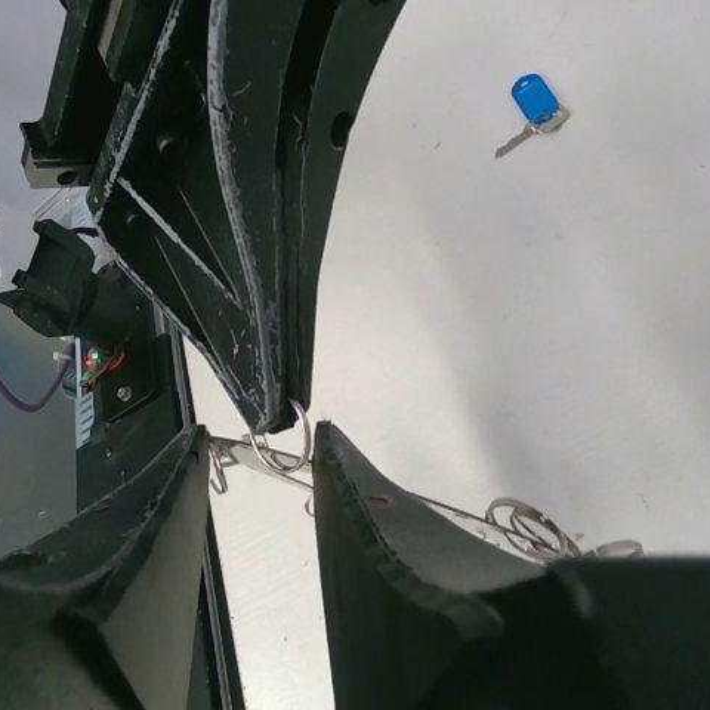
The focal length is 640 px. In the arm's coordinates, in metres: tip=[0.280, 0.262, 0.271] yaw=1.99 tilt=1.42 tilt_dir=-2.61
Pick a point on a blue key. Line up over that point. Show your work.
Blue key: at (533, 95)
Where the gripper would land: (557, 583)
Offset right in the picture ≈ 0.056 m (as if seen from straight overhead; perspective puts the point's pixel left of the landing spot)
Offset up in the picture ≈ 0.321 m
Picture right, in the arm's axes = (cos(yaw), sin(yaw)) = (cos(1.99), sin(1.99)) = (-0.407, 0.913)
Picture up, in the arm's axes = (-sin(yaw), cos(yaw)) = (-0.913, -0.407)
Move = offset right × picture right + offset up × picture up = 0.056 × (-0.407, 0.913) + 0.321 × (-0.913, -0.407) = (-0.316, -0.080) m
Goal = tip + move = (0.280, 0.262) + (-0.316, -0.080) = (-0.036, 0.182) m
Distance to move = √((-0.316)² + (-0.080)²) = 0.326 m
Lined up to begin with (within 0.02 m)? 0.326 ≥ 0.02, so no
